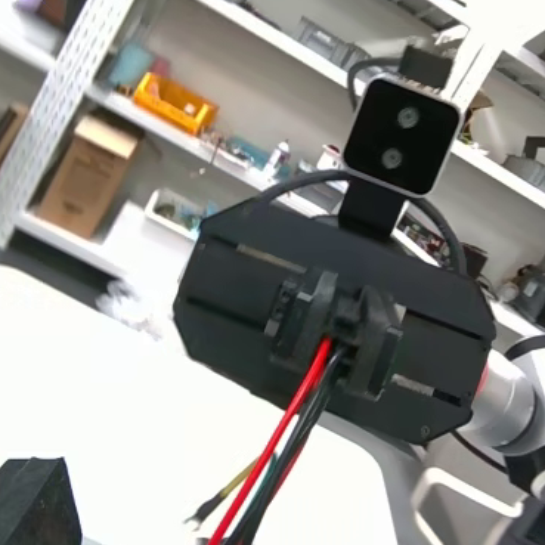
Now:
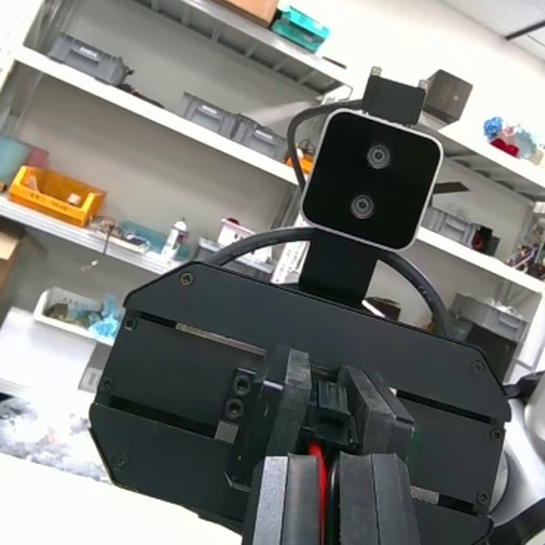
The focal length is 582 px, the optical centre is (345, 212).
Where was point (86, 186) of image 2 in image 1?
[201, 99]
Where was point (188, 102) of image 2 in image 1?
[304, 27]
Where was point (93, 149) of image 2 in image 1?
[212, 64]
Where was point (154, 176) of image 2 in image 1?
[264, 96]
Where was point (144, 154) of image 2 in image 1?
[257, 74]
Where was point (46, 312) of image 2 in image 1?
[156, 210]
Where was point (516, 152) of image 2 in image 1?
out of view
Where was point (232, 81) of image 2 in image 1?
[350, 10]
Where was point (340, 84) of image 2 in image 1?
[457, 23]
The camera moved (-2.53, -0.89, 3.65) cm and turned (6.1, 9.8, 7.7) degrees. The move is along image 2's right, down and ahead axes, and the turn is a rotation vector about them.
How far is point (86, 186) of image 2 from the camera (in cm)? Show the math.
Same point in image 1: (201, 99)
Lens distortion: small
With the camera's turn undone = (201, 99) rotated by (-6.1, -9.8, -7.7) degrees = (82, 185)
Disparity in x = 82 - 86 = -4 px, too small to triangulate
Estimated depth: about 245.7 cm
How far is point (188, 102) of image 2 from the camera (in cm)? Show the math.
Same point in image 1: (304, 27)
Lens distortion: small
With the camera's turn undone = (304, 27) rotated by (-6.1, -9.8, -7.7) degrees = (184, 103)
Disparity in x = 184 - 188 = -4 px, too small to triangulate
Estimated depth: about 234.2 cm
